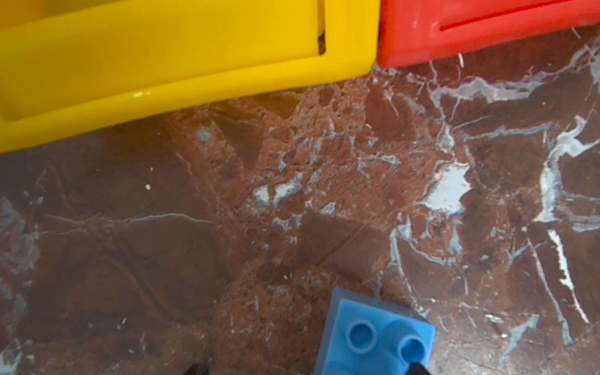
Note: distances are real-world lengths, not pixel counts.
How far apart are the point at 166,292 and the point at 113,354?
28 millimetres

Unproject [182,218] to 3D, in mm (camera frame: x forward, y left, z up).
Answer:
(125, 44, -11)

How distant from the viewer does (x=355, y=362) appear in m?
0.10

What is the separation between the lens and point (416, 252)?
125 millimetres

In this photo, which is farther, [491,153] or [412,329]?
[491,153]

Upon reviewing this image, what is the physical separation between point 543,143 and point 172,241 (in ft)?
0.48

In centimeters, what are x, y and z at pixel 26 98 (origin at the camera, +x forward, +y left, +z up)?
(9.1, 7.3, 2.2)

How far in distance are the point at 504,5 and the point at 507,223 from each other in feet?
0.24

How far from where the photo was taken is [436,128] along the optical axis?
129 millimetres

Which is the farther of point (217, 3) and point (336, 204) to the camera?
point (336, 204)

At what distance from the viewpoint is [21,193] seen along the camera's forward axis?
0.411ft

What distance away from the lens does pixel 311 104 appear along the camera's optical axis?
129 millimetres

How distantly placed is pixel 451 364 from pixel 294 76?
4.37 inches

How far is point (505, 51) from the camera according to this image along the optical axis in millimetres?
131

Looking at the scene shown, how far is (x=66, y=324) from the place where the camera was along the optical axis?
0.12 meters

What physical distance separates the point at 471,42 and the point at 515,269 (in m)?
0.08

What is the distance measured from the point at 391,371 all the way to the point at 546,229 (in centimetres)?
8.1

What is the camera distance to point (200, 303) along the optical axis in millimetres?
123

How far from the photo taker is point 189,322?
123 millimetres

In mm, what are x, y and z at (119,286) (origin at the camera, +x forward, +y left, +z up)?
(123, 66, -34)

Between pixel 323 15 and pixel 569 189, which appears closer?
pixel 323 15
